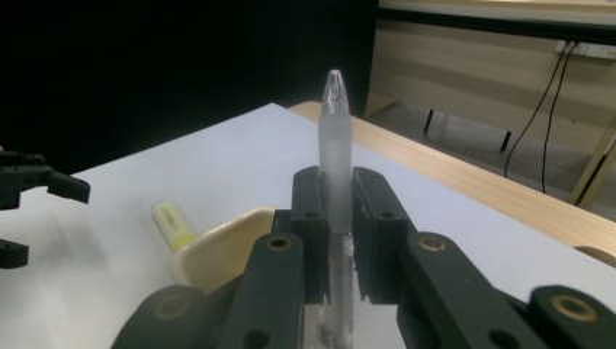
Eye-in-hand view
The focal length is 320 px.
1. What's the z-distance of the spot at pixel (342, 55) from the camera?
Approximately 119.8cm
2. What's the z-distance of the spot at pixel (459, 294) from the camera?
Approximately 5.2cm
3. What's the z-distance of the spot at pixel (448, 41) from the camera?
Approximately 136.2cm
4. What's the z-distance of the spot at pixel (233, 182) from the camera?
Approximately 43.7cm
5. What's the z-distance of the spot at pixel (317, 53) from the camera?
Approximately 110.8cm
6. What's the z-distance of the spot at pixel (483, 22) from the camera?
Approximately 89.7cm
